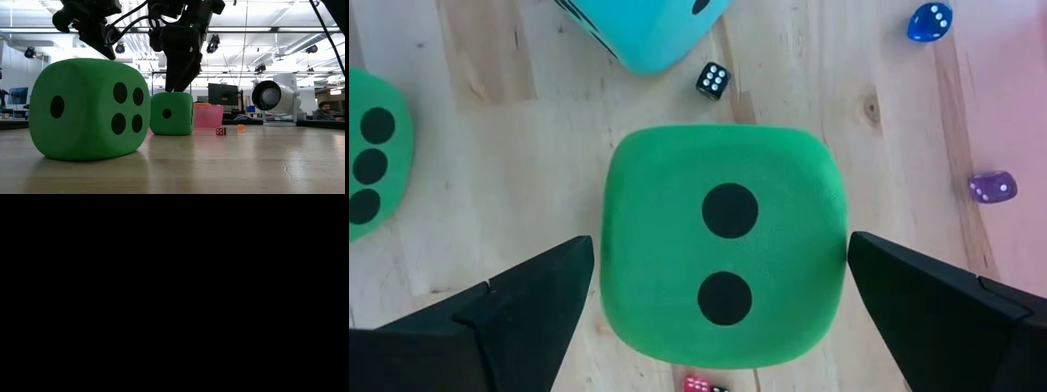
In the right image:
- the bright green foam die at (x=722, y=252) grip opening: 7.4 centimetres
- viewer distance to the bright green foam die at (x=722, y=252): 10.8 centimetres
